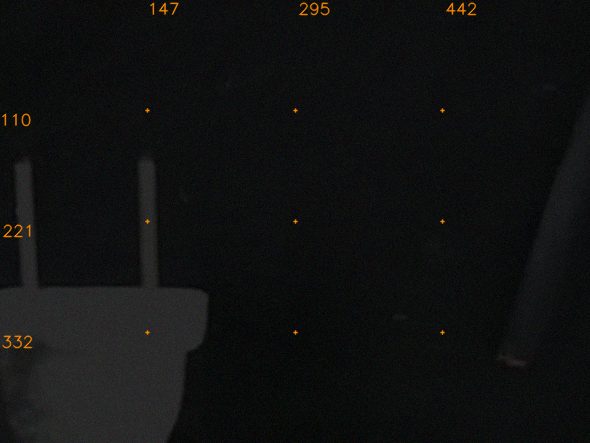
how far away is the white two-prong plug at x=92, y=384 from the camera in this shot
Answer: 11.0 centimeters
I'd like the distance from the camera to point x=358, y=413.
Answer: 15.1 centimeters
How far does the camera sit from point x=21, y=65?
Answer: 14.1 centimeters
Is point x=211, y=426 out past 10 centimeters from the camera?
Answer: yes
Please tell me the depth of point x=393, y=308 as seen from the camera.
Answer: 15.2 centimeters
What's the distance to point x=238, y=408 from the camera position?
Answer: 14.8 centimeters
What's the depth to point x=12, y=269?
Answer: 14.1 centimeters
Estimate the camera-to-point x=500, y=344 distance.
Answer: 15.4 centimeters
